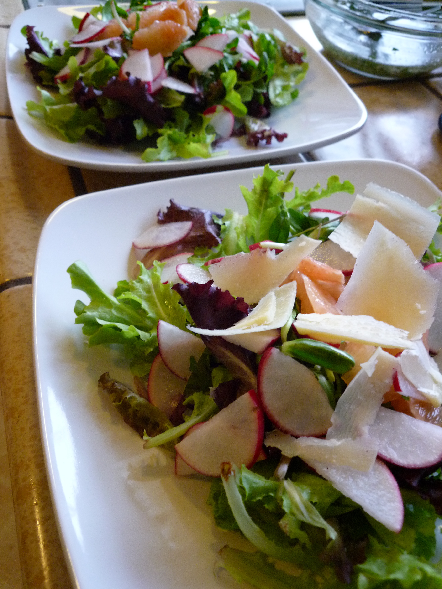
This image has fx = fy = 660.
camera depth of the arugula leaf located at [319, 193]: 35.9 centimetres
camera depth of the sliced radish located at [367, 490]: 23.4 centimetres
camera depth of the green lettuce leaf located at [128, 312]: 29.3 centimetres
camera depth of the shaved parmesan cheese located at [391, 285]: 27.6 centimetres
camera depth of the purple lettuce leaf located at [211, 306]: 27.3 centimetres
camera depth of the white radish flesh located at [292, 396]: 25.4 centimetres
